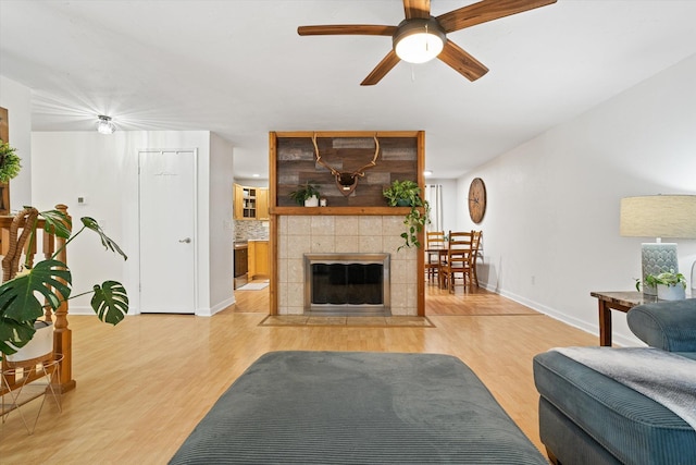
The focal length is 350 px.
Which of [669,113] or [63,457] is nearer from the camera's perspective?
[63,457]

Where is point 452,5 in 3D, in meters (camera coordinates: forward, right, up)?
(2.05, 0.62, 1.34)

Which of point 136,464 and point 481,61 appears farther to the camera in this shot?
point 481,61

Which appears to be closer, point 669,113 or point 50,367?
point 50,367

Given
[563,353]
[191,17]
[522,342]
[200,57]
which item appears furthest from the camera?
[522,342]

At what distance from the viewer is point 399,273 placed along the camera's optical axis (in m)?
4.48

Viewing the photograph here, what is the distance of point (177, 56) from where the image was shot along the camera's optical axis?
103 inches

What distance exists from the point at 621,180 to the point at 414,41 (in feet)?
8.55

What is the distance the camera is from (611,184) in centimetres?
332

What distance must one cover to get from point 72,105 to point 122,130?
863 mm

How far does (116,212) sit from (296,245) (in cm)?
231

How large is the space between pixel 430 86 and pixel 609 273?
2.47 m

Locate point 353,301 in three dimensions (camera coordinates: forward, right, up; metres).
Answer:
(4.50, 0.08, -0.89)

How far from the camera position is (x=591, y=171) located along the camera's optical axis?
3.59 m

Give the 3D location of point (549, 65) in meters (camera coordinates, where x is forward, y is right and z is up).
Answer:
(2.72, 1.58, 1.30)

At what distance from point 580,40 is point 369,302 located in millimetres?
3327

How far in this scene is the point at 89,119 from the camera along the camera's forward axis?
3.95m

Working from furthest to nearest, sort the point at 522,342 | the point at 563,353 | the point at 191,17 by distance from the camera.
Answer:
the point at 522,342, the point at 191,17, the point at 563,353

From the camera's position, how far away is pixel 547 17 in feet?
7.00

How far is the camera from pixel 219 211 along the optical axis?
4.74 metres

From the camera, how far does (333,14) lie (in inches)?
84.6

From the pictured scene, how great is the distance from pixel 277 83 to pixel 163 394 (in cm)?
256

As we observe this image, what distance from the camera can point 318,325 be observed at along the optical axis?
395cm
